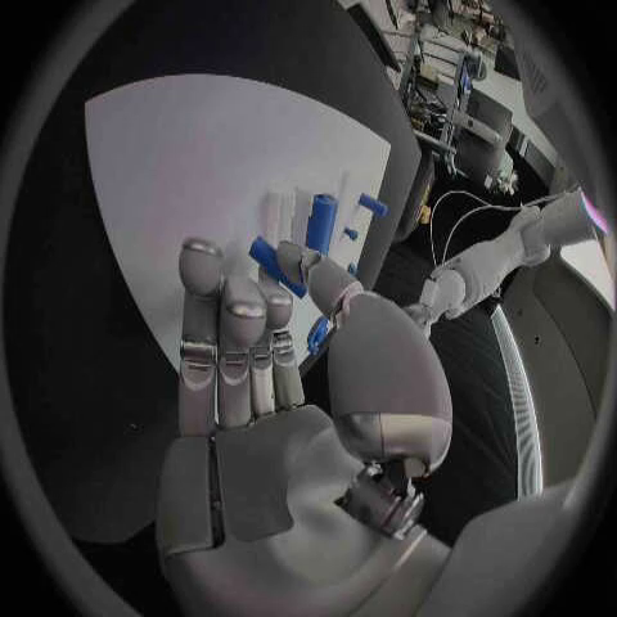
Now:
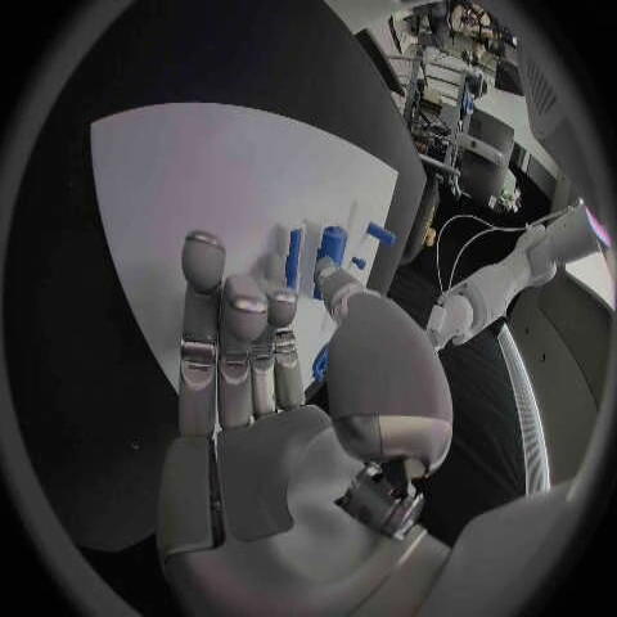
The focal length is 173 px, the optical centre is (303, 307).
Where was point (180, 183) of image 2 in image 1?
[172, 154]
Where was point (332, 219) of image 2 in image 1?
[322, 187]
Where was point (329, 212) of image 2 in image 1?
[320, 181]
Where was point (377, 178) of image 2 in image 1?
[370, 150]
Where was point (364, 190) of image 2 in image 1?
[356, 162]
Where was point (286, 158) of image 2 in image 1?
[276, 128]
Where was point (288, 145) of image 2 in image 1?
[279, 115]
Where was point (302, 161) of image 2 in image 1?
[293, 130]
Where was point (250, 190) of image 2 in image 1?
[241, 159]
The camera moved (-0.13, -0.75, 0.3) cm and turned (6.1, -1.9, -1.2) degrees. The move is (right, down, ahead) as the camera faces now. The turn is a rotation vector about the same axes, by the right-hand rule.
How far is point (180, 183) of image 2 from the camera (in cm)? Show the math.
Match in image 1: (172, 154)
Lens distortion: too large to triangulate
Depth ≈ 7.1 cm
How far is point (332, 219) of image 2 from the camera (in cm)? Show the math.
Match in image 1: (322, 187)
Lens distortion: too large to triangulate
Depth ≈ 18.3 cm
